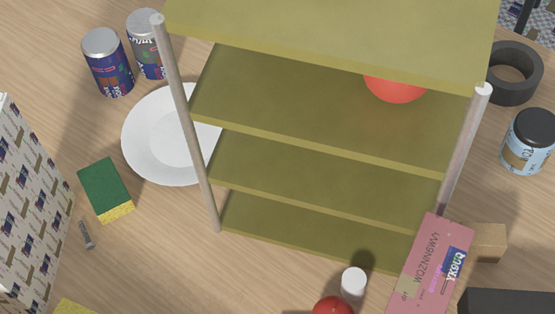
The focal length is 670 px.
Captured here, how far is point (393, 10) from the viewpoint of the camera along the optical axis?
25.05 inches

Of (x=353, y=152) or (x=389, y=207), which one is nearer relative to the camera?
(x=353, y=152)

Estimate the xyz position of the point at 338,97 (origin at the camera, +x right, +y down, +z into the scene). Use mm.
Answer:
(71, -70, 778)

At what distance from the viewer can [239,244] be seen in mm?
1045

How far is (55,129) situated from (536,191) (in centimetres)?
81.4

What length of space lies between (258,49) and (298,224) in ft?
1.498

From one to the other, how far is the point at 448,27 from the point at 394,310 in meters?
0.289

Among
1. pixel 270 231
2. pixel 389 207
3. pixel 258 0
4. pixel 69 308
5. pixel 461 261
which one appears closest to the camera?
pixel 258 0

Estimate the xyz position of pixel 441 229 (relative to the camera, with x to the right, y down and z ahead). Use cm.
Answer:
(17.9, 8.0, 73.1)

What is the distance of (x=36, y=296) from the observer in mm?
967

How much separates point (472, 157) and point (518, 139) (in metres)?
0.097

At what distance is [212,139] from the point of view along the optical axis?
114.2 cm

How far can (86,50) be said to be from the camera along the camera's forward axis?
3.613 ft

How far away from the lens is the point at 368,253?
1.010 meters

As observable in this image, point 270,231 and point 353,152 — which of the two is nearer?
point 353,152

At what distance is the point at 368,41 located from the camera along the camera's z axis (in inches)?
24.33

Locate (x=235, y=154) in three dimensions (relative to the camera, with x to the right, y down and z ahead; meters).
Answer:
(-0.058, -0.004, 0.927)

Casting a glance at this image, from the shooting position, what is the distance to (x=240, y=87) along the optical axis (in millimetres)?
792

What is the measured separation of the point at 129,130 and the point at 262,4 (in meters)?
0.560

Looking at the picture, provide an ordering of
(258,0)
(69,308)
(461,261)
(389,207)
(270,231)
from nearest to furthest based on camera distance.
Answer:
(258,0), (461,261), (389,207), (69,308), (270,231)

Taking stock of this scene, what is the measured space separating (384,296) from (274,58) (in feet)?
1.333

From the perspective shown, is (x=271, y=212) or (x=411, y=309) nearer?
(x=411, y=309)

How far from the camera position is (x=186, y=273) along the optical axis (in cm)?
102.5
